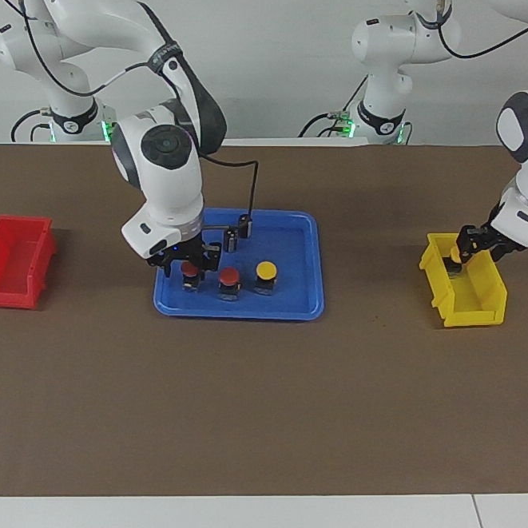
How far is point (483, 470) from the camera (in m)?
0.809
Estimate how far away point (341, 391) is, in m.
0.884
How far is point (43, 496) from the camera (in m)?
0.775
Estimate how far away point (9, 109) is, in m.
1.878
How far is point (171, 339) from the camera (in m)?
0.937
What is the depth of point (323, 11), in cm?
162.1
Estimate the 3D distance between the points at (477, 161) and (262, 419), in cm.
84.4
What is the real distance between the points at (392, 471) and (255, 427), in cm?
23.3
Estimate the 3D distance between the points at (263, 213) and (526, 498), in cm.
69.0
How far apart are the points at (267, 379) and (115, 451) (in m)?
0.289
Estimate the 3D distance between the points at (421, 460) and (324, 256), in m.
0.421
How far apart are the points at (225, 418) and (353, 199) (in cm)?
58.3
